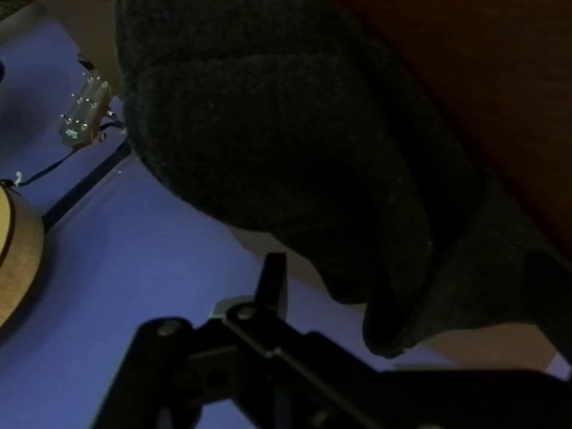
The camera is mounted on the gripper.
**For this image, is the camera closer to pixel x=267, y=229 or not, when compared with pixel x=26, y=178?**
yes

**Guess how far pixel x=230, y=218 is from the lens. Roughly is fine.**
15 cm

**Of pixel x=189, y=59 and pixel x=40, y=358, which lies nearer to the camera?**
pixel x=189, y=59

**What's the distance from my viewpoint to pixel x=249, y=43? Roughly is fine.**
13 cm

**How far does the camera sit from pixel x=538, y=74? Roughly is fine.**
12 cm

